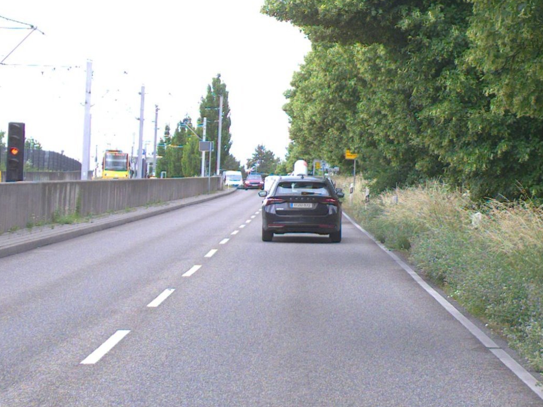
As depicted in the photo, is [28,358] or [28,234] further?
[28,234]

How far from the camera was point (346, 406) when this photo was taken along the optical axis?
11.9 metres

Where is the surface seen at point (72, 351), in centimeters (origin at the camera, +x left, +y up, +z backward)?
(168, -124, -1529)

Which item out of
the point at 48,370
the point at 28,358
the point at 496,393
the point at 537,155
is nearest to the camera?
the point at 496,393

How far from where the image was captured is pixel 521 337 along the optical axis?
16.6 meters

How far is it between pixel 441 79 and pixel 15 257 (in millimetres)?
7797

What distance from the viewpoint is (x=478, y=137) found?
2987 centimetres

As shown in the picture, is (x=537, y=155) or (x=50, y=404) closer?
(x=50, y=404)

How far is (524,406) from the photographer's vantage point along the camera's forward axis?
1208 cm

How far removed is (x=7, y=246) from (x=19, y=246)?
0.34m

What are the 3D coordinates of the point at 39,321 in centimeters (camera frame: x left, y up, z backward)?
(231, -117, -1815)

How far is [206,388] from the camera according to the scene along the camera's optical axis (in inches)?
503

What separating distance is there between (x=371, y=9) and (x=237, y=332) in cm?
1353

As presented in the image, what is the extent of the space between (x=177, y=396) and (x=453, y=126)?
18900 mm

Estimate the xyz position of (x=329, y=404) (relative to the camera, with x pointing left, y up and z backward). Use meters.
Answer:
(-0.39, -1.33, -12.07)

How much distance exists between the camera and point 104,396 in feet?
40.3

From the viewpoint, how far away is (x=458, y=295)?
23.4m

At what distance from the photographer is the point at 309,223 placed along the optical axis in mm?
38609

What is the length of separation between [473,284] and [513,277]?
2.65 metres

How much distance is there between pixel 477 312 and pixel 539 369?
6182 mm

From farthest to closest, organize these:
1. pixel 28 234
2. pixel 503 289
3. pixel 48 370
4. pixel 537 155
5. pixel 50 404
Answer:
1. pixel 28 234
2. pixel 537 155
3. pixel 503 289
4. pixel 48 370
5. pixel 50 404

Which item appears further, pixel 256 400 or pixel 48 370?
pixel 48 370

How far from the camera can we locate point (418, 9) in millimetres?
29964
